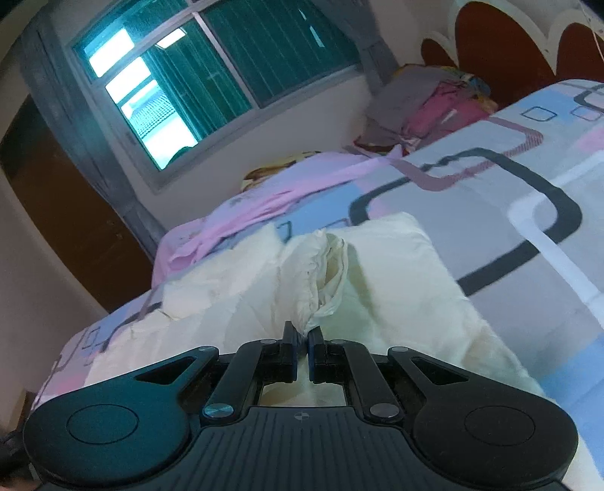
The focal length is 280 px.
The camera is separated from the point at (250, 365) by 7.9 centimeters.
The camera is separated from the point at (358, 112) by 158.6 centimeters.
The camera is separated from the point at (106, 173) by 143.9 centimeters.
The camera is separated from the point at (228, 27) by 127.1 centimeters.
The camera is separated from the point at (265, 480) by 3.7 centimeters.
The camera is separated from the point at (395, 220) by 28.3 centimeters.
